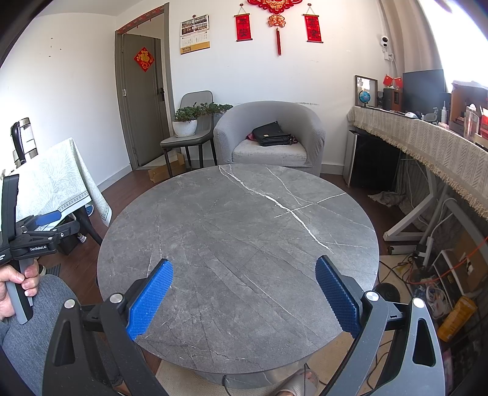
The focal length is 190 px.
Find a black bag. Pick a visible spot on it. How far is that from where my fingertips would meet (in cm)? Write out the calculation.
Where the fingertips would meet: pixel (245, 256), depth ≈ 12.9 cm
Black bag: pixel (270, 134), depth ≈ 131.9 cm
Forward = object depth - fingertip depth = 131.9 - 12.9 = 119.0 cm
Right of the fingertips ≈ 19.9 cm
Down from the fingertips ≈ -56.8 cm
Straight-line distance = √(forward² + right² + down²) = √(119.0² + 19.9² + (-56.8)²) = 133.4 cm
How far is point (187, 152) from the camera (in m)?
1.816
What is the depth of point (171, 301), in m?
0.180
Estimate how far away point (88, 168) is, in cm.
155.3
